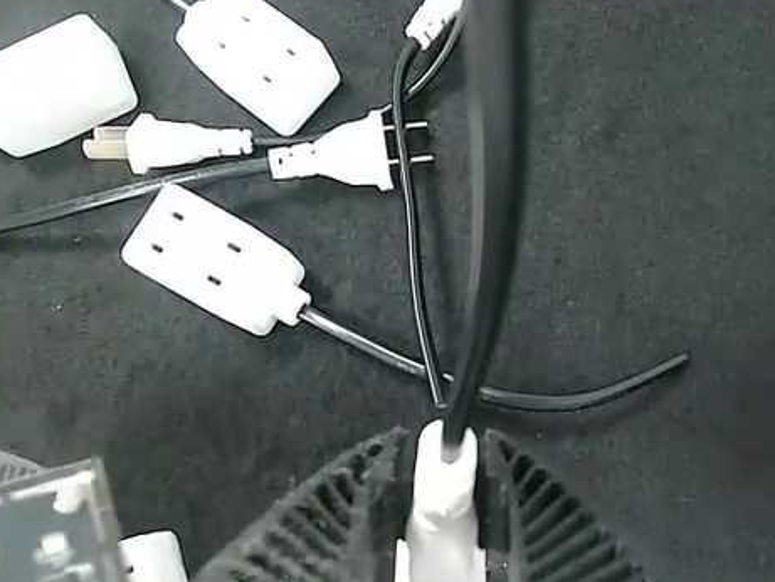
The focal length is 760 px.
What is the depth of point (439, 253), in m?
0.253
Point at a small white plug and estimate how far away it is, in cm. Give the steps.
Pixel: (152, 145)
Edges: (86, 154), (219, 129)
Size in the image = sqrt((219 - 86)^2 + (154 - 129)^2) = 135 px
Physical size: about 4.6 cm
Depth = focal length * physical size / size in the image = 760 * 4.6 / 135 = 25.9 cm
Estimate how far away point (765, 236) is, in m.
0.242
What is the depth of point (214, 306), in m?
0.246
